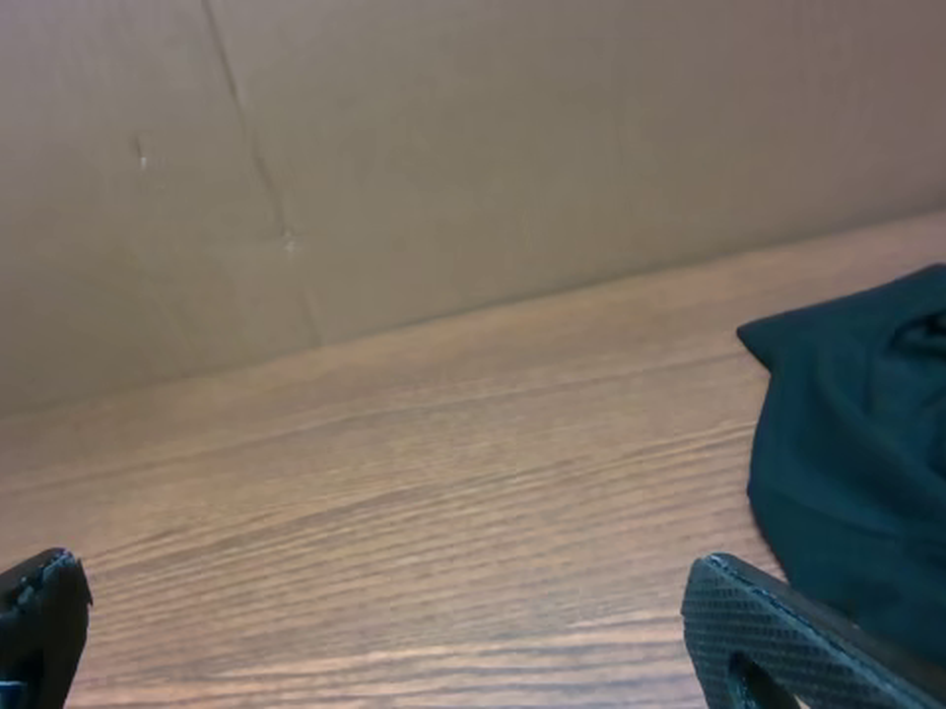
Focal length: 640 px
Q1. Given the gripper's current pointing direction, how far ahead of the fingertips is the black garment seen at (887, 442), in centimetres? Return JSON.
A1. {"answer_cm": 20}

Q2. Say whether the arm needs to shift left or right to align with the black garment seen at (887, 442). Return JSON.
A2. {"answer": "right"}

